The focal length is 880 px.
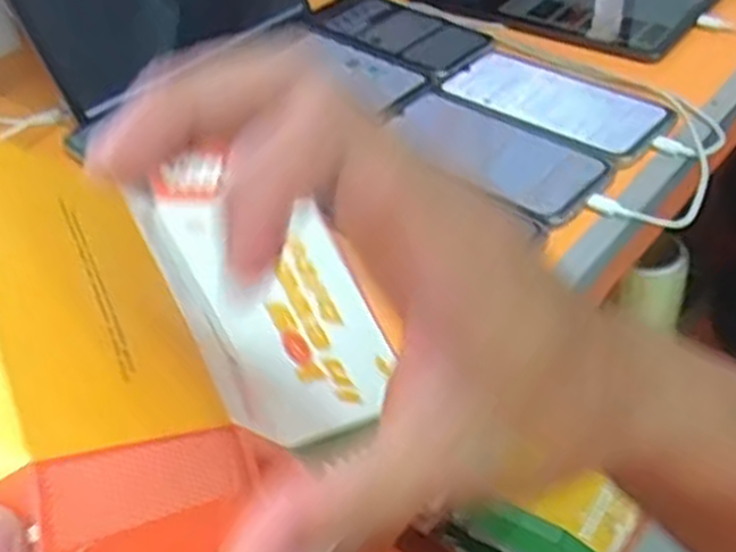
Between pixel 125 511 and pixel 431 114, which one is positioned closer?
pixel 125 511

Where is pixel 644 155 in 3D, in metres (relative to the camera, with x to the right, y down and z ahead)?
(0.193, -0.084, 0.617)

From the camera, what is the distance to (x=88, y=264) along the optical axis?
0.245m

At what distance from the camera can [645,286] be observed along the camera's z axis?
104.9 cm

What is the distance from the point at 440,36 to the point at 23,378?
61.0cm

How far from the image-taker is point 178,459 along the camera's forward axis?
0.244 metres

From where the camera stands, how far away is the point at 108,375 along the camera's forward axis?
0.760 feet

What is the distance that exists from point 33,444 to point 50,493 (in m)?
0.012

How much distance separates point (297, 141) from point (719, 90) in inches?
34.87

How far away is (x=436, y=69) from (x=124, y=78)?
25.5 cm

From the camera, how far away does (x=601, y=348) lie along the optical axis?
0.222 metres

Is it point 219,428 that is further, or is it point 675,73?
point 675,73

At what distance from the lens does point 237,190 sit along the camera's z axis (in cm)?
18.6

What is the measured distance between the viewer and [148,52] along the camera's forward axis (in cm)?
73.5

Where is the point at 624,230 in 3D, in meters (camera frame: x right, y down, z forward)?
(0.166, -0.030, 0.574)

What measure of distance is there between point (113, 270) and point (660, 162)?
1.519ft

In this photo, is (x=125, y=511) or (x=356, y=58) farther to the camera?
(x=356, y=58)

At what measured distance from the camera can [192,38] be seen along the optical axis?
754 millimetres

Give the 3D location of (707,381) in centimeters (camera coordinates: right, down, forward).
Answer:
(9.7, 3.0, 25.3)

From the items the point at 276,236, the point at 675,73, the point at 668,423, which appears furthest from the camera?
the point at 675,73

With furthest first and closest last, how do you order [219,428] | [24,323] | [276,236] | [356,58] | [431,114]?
[356,58] → [431,114] → [219,428] → [24,323] → [276,236]

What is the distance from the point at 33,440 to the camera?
7.85 inches

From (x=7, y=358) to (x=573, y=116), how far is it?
50.7 cm
